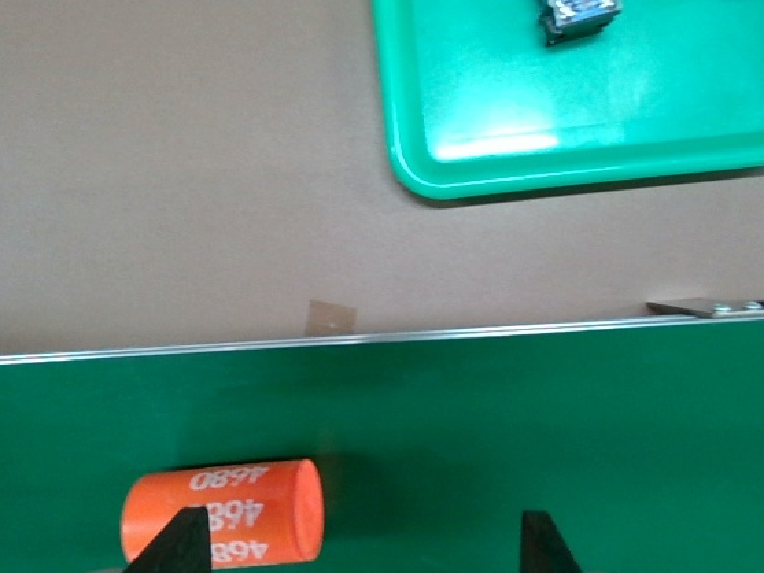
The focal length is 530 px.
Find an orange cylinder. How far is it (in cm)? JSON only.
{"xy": [266, 513], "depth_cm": 22.3}
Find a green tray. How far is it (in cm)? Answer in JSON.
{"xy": [690, 85], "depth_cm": 29.5}
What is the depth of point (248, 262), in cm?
31.9
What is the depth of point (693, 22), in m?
0.290
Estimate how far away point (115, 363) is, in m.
0.256
